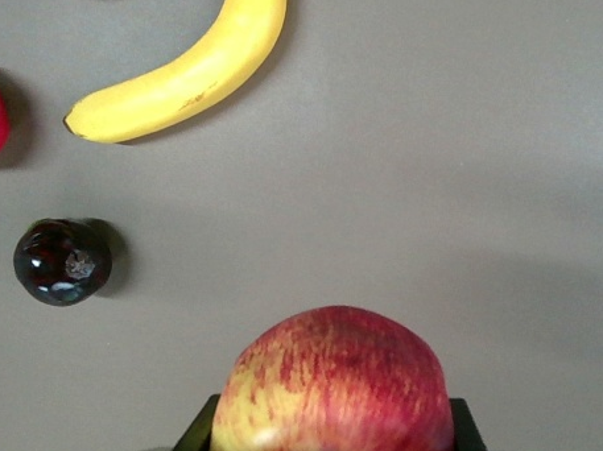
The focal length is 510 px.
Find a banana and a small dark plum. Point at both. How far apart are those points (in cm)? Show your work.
Banana: at (194, 53), depth ≈ 32.7 cm
Small dark plum: at (62, 259), depth ≈ 34.5 cm
Gap in the image plane ≈ 16.4 cm
Depth gap = 34.5 − 32.7 = 1.8 cm
Distance = √(gap in the image plane² + depth gap²) = √(16.4² + 1.8²) = 16.5 cm
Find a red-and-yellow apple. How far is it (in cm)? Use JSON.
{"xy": [334, 442], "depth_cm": 11.7}
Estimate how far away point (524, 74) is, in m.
0.354
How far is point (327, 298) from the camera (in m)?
0.395
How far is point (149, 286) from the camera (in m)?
0.399
